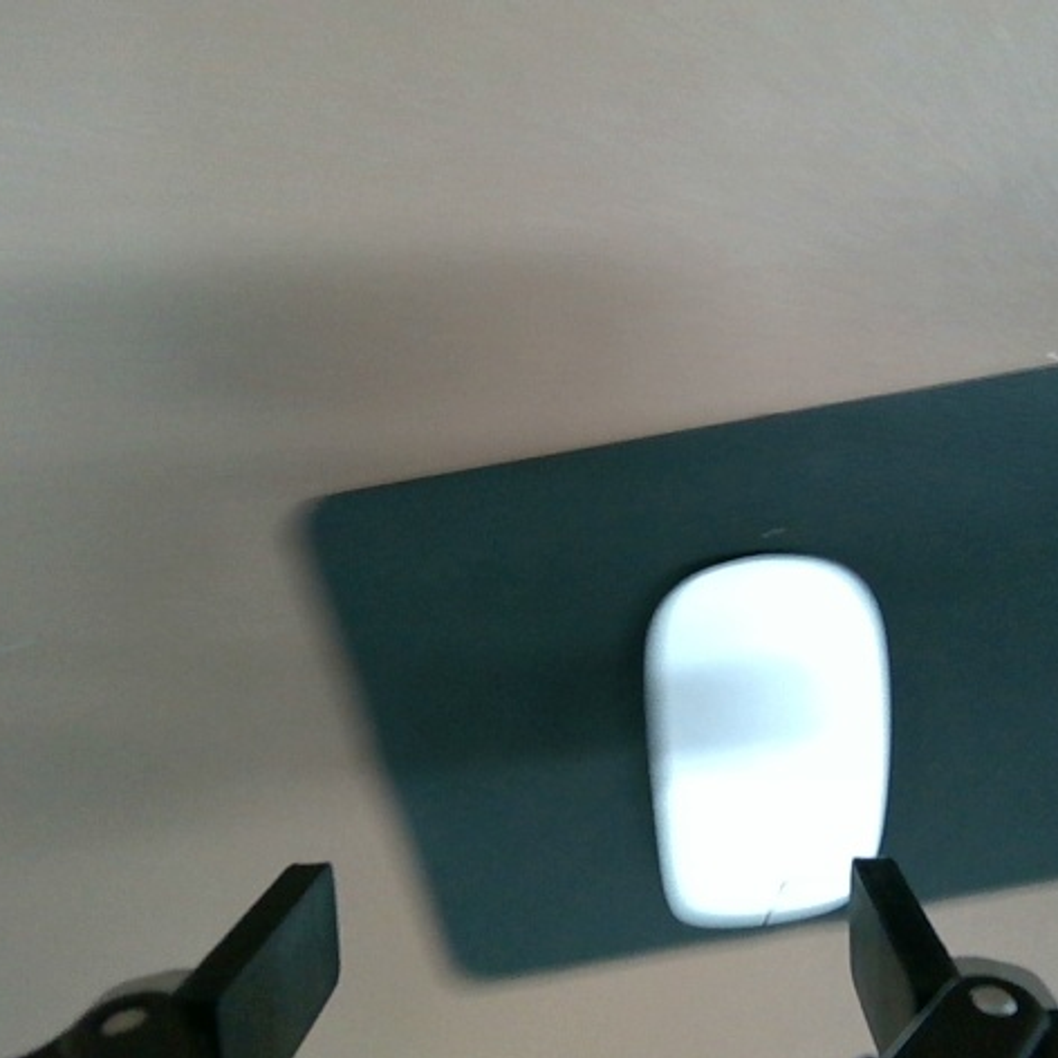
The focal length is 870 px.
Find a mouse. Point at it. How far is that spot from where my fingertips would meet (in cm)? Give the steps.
Where the fingertips would meet: at (598, 876), depth ≈ 16.4 cm
Mouse: at (769, 743), depth ≈ 22.2 cm
Ahead = object depth - fingertip depth = 22.2 - 16.4 = 5.8 cm
Right of the fingertips ≈ 4.0 cm
Down from the fingertips ≈ -1.2 cm
Total distance = √(ahead² + right² + down²) = √(5.8² + 4.0² + (-1.2)²) = 7.1 cm
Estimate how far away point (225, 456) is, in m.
0.206
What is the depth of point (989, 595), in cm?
23.2
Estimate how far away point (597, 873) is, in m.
0.257
